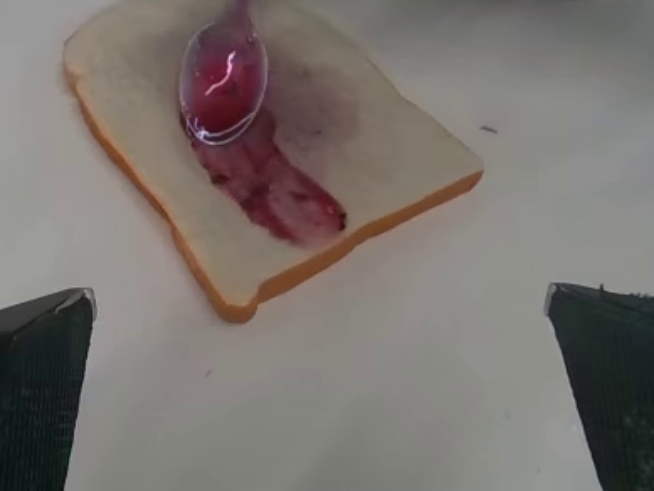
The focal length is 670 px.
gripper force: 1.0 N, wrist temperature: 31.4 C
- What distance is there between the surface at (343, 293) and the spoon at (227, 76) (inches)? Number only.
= 3.0
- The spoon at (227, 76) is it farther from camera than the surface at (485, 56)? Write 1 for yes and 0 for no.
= 0
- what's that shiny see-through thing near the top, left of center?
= it's the bowl of a clear spoon.
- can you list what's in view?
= there's a slice of bread, some dark red spread, a clear spoon, a white surface and two dark gripper fingers.
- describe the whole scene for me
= a slice of white bread with a brown crust lies on a pale surface, with a streak of dark red spread across it. a clear spoon is over the bread near the top of the picture. the dark fingers of a gripper show at the lower left and lower right.
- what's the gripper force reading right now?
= it's 1.0 N
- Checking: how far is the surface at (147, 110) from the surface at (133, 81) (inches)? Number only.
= 0.5
